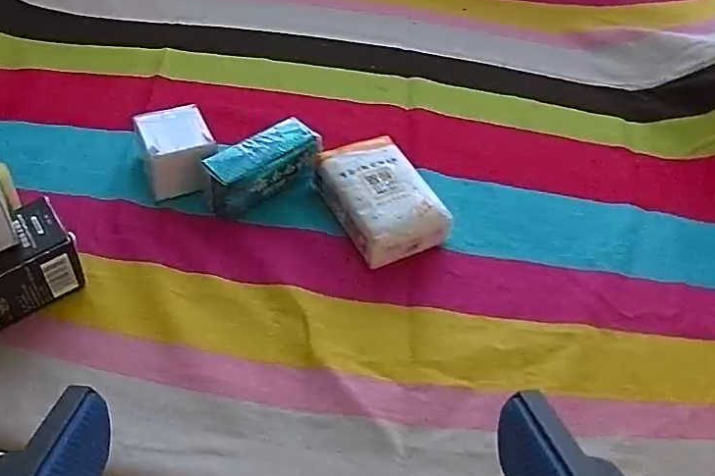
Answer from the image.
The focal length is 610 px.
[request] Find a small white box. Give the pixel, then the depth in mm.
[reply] (171, 149), 337 millimetres
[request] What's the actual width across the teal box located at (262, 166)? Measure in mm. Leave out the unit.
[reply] 36
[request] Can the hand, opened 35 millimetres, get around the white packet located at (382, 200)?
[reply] No
